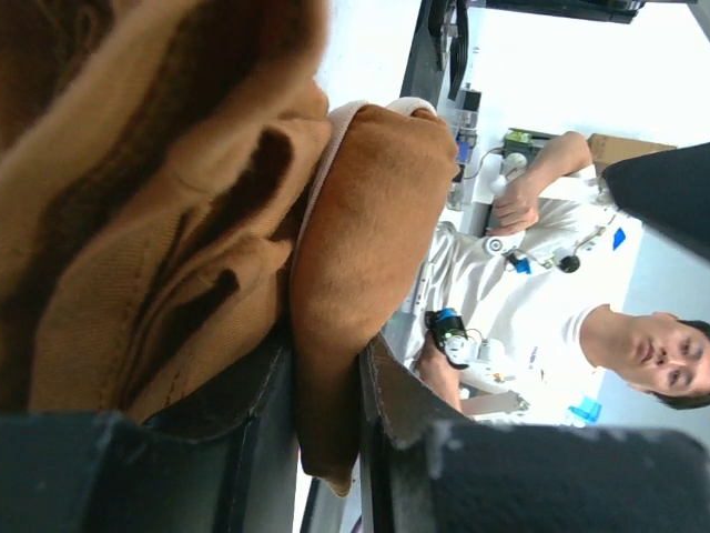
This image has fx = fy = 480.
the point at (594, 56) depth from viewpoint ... 1.74 m
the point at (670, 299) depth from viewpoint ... 2.01 m
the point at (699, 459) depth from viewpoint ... 0.03 m
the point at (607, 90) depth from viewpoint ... 1.82 m
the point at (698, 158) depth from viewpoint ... 0.14 m
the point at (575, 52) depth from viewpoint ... 1.75 m
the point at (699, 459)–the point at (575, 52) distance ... 2.04 m
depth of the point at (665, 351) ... 1.03 m
